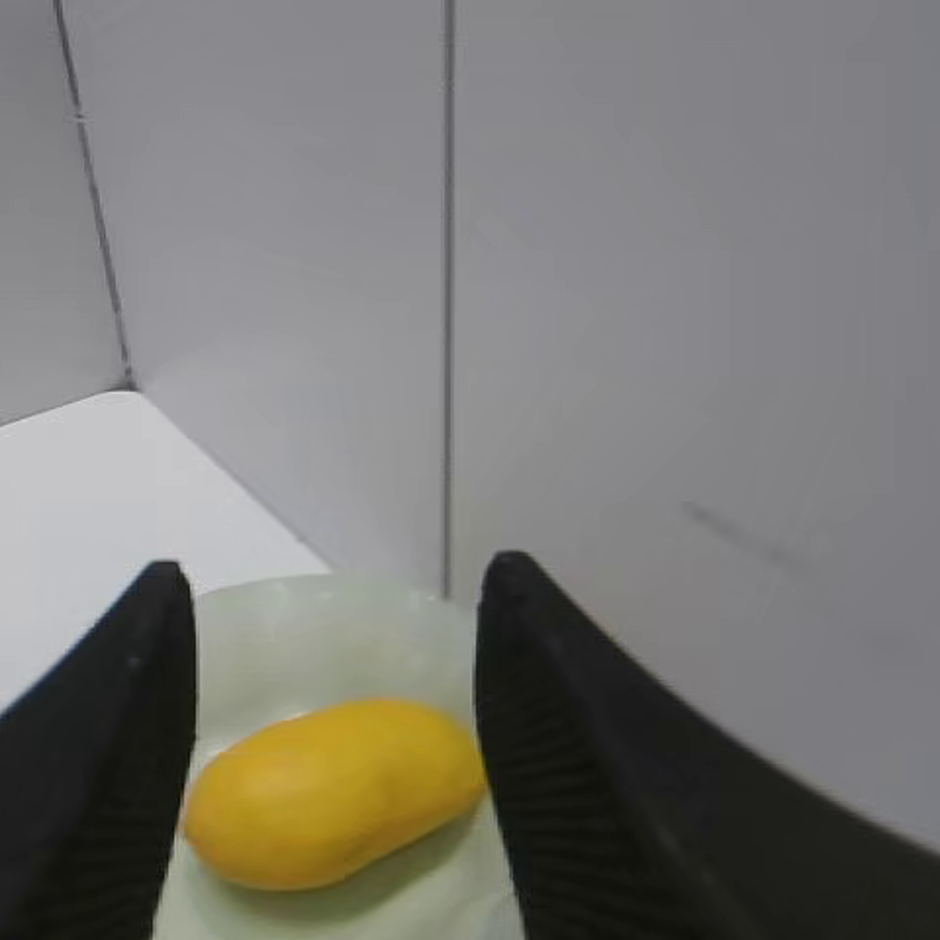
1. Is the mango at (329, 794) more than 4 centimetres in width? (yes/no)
yes
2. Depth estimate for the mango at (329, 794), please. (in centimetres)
36.7 centimetres
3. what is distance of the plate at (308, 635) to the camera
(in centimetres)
46.6 centimetres
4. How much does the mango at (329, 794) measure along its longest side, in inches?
4.5 inches
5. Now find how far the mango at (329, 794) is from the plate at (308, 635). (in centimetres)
10.8 centimetres
